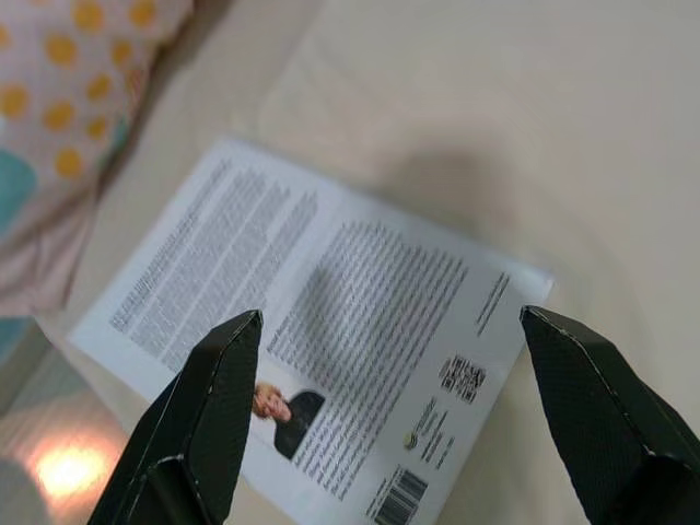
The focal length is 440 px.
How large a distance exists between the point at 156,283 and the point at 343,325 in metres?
0.105

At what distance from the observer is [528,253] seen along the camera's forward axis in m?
0.176

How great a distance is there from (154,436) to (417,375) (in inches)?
4.65

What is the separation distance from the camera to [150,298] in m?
0.227

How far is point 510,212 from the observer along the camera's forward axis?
182 mm

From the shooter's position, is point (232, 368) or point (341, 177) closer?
point (232, 368)

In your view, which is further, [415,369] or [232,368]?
[415,369]

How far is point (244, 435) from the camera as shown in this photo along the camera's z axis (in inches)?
3.65

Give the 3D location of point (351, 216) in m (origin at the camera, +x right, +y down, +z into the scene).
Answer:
(0.001, -0.019, 0.205)

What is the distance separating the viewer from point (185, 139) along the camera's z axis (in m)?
0.251

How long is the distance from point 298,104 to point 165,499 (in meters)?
0.197

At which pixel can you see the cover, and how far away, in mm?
[317, 328], 190 mm

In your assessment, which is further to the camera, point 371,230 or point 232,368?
point 371,230

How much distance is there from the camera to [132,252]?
23.9cm

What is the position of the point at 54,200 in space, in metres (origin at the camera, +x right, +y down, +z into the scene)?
(-0.159, -0.031, 0.243)

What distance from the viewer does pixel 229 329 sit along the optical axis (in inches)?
3.86

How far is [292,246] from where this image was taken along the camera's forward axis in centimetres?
20.9

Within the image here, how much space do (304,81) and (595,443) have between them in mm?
205
